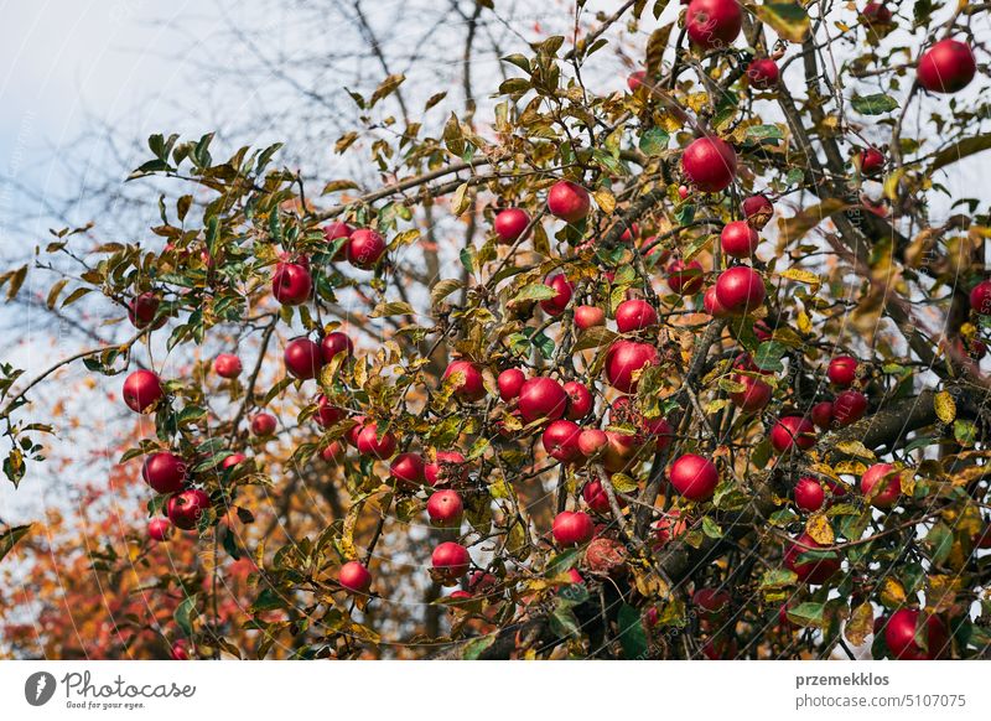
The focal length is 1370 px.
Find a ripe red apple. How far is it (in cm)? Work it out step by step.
Position in the image: (947, 67)
Opposite edges: (919, 82), (973, 52)
Span in pixels = √((973 − 919)² + (82 − 52)²) = 62 px
Actual span ≈ 7.0 cm
Depth = focal length × actual span / span in pixels = 1370 × 7.0 / 62 = 154.7 cm
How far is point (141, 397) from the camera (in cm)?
208.4
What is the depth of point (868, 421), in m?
2.079
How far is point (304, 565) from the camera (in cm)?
188.4
